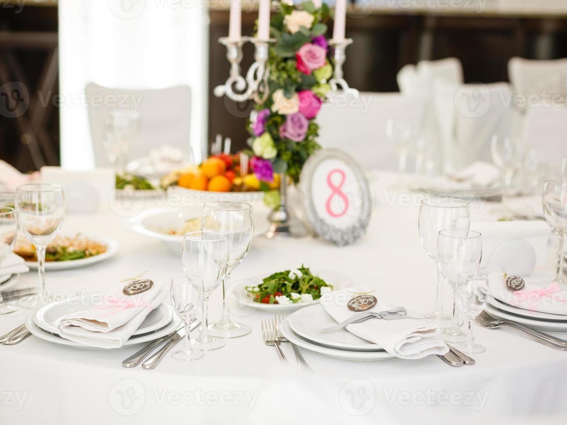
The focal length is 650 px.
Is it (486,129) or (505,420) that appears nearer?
(505,420)

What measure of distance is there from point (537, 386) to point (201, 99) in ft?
16.0

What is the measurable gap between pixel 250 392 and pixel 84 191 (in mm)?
1166

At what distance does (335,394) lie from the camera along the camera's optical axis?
97 cm

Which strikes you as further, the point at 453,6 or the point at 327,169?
the point at 453,6

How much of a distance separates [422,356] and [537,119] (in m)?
2.24

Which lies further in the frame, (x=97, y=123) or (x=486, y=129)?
(x=486, y=129)

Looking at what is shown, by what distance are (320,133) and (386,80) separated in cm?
335

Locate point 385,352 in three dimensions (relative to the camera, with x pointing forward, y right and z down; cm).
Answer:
(104, 16, 22)

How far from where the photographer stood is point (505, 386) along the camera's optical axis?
1.05 m

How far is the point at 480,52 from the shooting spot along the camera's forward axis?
6446mm

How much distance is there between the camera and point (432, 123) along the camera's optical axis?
4378mm

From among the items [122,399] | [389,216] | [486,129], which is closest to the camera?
[122,399]

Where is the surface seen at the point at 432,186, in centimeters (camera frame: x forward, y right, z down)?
(230, 53, -9)

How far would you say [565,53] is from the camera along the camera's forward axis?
21.8 ft

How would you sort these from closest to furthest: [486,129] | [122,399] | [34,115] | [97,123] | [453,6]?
[122,399]
[97,123]
[486,129]
[34,115]
[453,6]

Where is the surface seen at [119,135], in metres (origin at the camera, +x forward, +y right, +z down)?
(2.22, -0.57, -0.27)

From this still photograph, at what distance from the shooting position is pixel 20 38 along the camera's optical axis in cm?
515

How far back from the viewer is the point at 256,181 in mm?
1855

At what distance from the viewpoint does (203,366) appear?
1019 millimetres

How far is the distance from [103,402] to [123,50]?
481 cm

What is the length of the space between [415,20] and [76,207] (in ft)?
15.9

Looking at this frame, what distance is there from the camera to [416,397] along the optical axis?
1003mm
